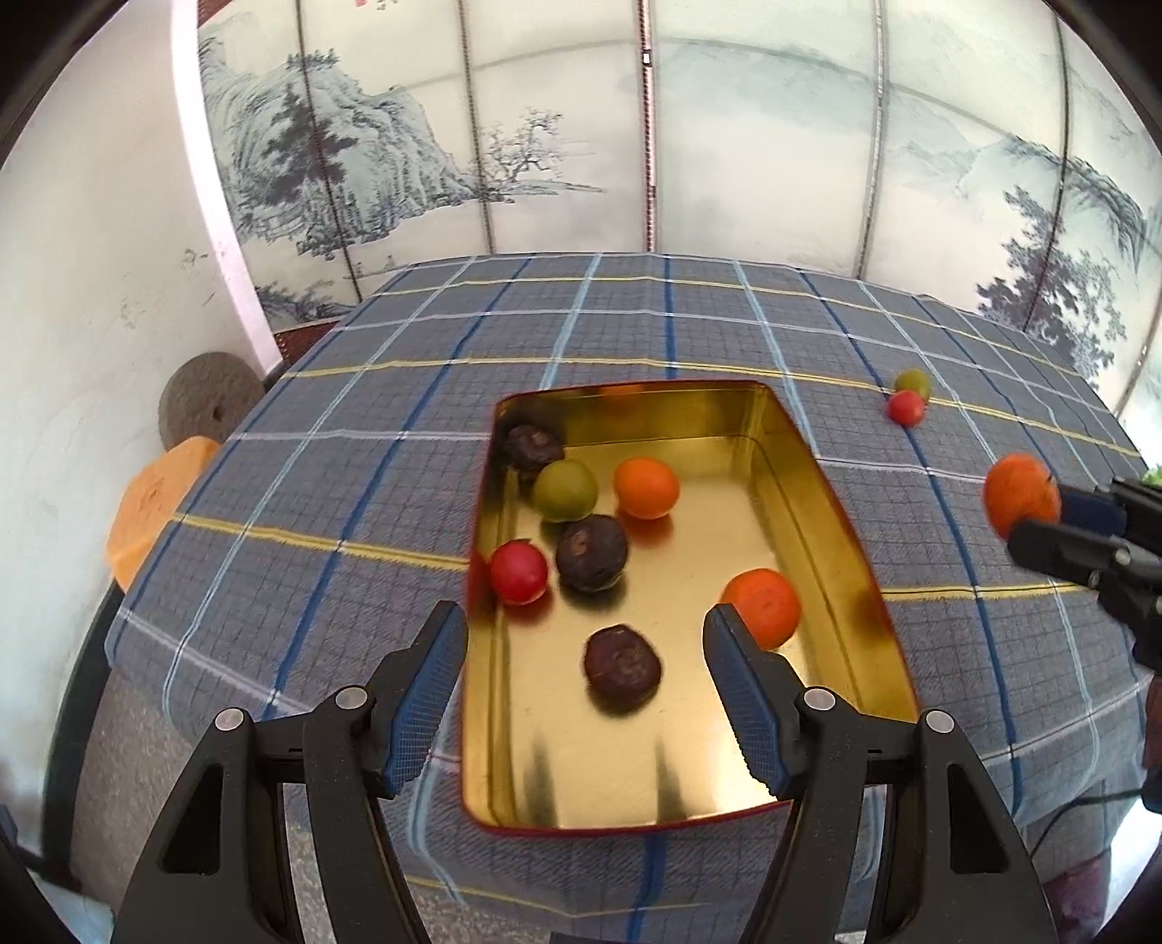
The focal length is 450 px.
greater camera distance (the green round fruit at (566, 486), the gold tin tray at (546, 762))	green round fruit
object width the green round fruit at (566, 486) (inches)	1.4
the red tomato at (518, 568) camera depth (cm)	21.1
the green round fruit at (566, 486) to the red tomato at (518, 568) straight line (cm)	5.5
